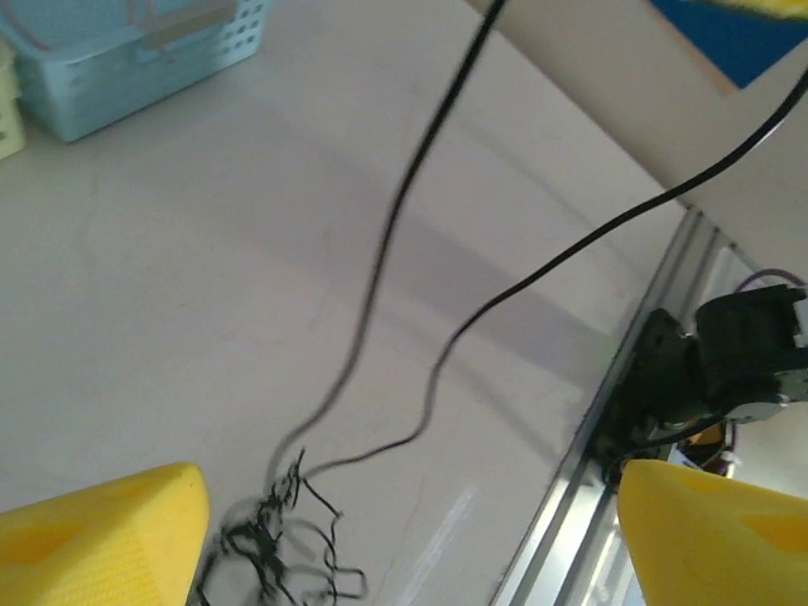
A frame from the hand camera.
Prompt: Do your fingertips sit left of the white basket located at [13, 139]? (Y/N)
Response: N.

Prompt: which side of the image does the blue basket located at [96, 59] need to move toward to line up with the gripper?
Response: Right.

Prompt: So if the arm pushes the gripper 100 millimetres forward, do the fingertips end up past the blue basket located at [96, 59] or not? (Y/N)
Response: N.

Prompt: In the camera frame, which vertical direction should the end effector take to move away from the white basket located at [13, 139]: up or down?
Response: Down.

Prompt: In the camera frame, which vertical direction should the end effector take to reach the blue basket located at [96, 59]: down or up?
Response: Up.

